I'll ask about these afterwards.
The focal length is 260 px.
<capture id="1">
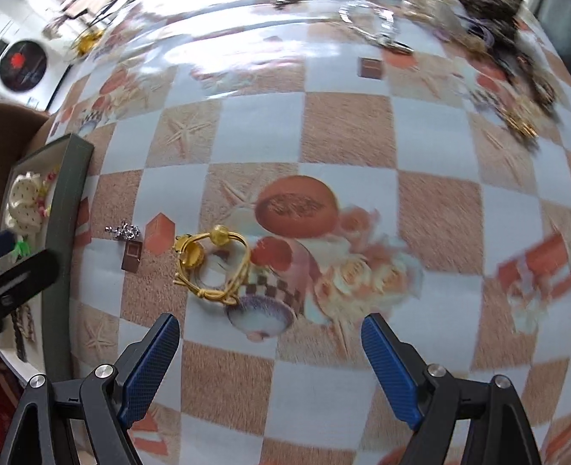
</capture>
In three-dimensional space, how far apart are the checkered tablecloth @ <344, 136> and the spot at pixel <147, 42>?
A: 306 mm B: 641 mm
A
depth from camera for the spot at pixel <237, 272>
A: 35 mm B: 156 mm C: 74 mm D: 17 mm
B
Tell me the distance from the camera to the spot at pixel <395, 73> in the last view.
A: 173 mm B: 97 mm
A
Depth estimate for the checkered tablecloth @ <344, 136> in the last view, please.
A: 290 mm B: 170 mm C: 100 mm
B
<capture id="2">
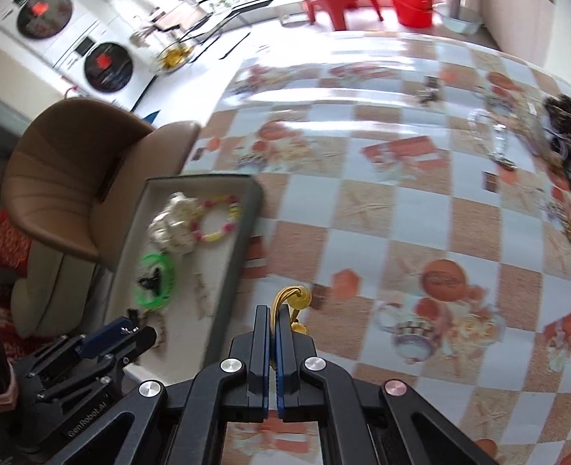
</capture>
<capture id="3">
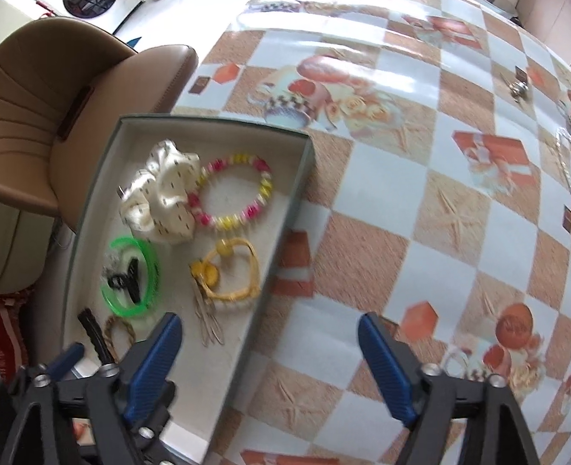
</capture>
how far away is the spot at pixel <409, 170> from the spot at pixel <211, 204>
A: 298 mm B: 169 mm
B
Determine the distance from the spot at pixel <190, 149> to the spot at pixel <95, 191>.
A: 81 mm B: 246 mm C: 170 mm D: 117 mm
D
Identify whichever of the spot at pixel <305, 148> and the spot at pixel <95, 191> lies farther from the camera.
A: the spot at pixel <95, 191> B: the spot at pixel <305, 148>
A
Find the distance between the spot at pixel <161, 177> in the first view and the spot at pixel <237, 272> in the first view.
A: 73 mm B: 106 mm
B
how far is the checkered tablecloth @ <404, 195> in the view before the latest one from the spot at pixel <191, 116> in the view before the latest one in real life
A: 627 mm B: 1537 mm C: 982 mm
B
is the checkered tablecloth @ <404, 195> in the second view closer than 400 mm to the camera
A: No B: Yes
B
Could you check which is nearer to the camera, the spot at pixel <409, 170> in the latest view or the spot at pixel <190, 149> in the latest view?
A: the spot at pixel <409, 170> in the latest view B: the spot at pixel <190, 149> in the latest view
A
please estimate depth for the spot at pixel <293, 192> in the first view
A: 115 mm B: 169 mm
B
